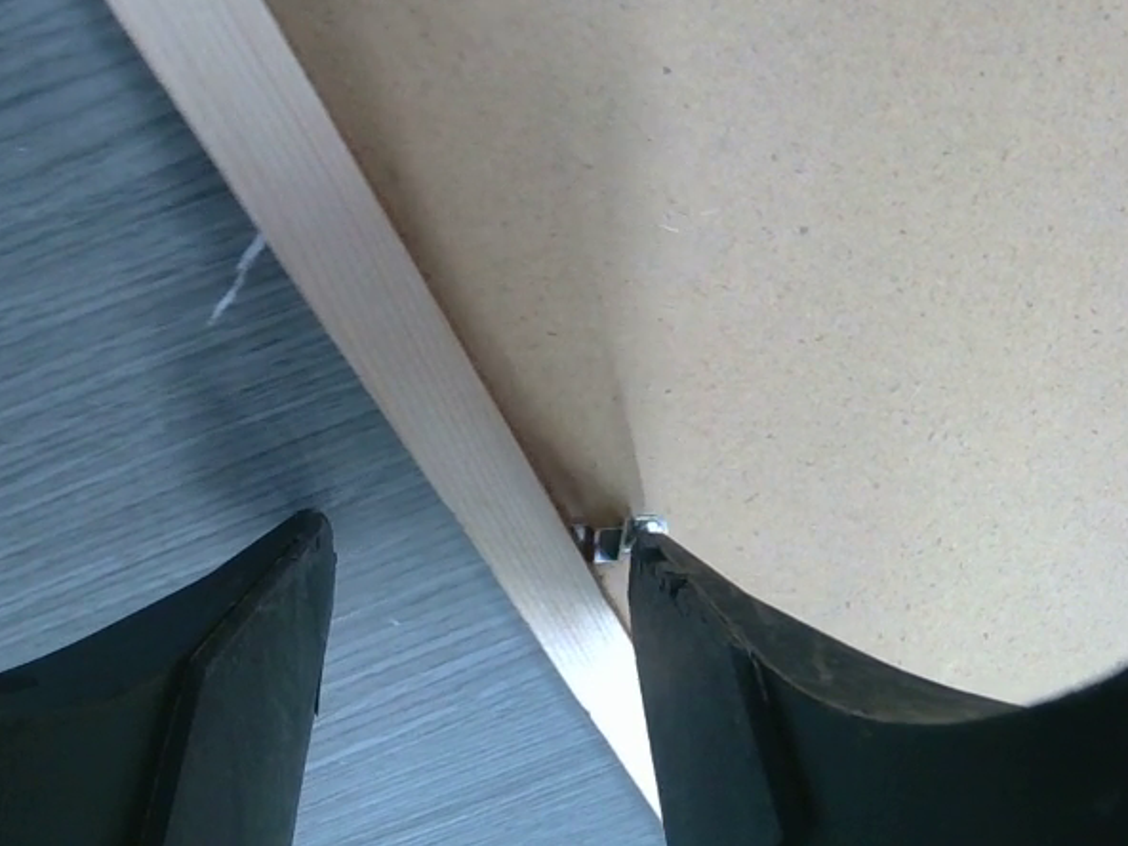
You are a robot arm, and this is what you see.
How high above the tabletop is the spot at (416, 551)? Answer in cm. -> Around 0.0 cm.
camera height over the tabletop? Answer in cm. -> Around 12.5 cm.
